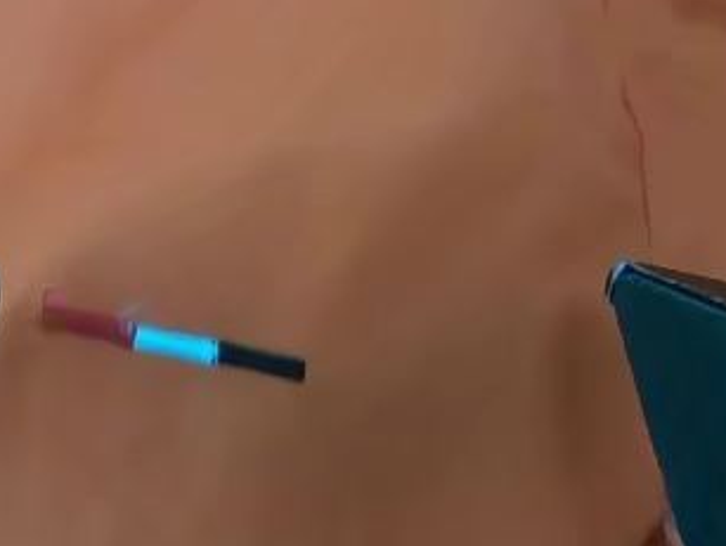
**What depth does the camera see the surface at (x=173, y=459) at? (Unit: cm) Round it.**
Roughly 11 cm.

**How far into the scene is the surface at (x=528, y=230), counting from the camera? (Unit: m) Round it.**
Somewhere near 0.12 m.

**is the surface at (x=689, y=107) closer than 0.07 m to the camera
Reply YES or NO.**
NO

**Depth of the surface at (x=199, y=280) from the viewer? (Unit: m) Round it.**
Estimated at 0.11 m.

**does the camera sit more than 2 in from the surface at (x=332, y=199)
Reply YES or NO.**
YES

